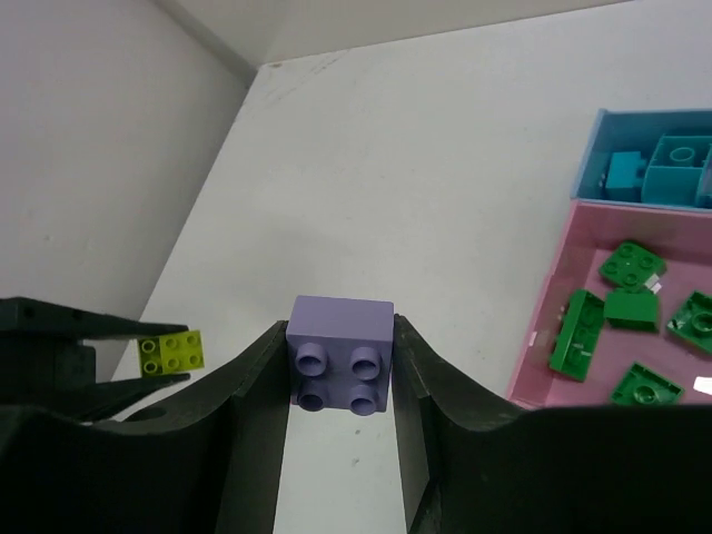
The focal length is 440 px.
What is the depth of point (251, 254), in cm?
64.8
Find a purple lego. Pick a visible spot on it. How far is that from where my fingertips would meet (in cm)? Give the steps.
Where the fingertips would meet: at (342, 327), depth: about 14.9 cm
Purple lego: at (339, 338), depth: about 12.6 cm
Forward = object depth - fingertip depth = 12.6 - 14.9 = -2.3 cm
Right of the fingertips: about 0.0 cm
Down from the fingertips: about 0.0 cm
Straight-line distance = sqrt(forward^2 + right^2 + down^2) = sqrt((-2.3)^2 + 0.0^2 + 0.0^2) = 2.3 cm
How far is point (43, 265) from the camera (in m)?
0.733
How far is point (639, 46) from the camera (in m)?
0.398
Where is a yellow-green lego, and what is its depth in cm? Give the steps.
Pixel: (174, 353)
Edge pixels: (139, 359), (201, 348)
Size in pixels = sqrt((201 - 139)^2 + (359 - 348)^2) = 63 px
Actual size: about 4.7 cm
Depth = focal length * actual size / size in pixels = 440 * 4.7 / 63 = 32.8 cm
